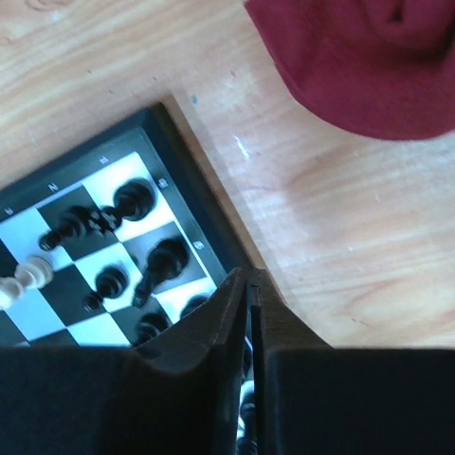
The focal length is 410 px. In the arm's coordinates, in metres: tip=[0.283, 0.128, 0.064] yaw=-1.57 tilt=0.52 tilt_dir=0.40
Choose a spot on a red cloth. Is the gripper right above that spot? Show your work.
Red cloth: at (395, 66)
Where the gripper would land: (275, 229)
Gap right in the image ≈ 0.043 m
Gap up in the image ≈ 0.073 m
Image right, in the arm's axes = (cos(yaw), sin(yaw)) = (cos(-1.57), sin(-1.57)) = (0.001, -1.000)
Image up, in the arm's axes = (-sin(yaw), cos(yaw)) = (1.000, 0.001)
Move = gap right × image right + gap up × image up = 0.043 × (0.001, -1.000) + 0.073 × (1.000, 0.001) = (0.073, -0.043) m
Goal = tip + move = (0.283, 0.128) + (0.073, -0.043) = (0.356, 0.085) m
Distance to move = √(0.073² + (-0.043)²) = 0.085 m
Lined up (within 0.02 m)? 0.085 ≥ 0.02, so no
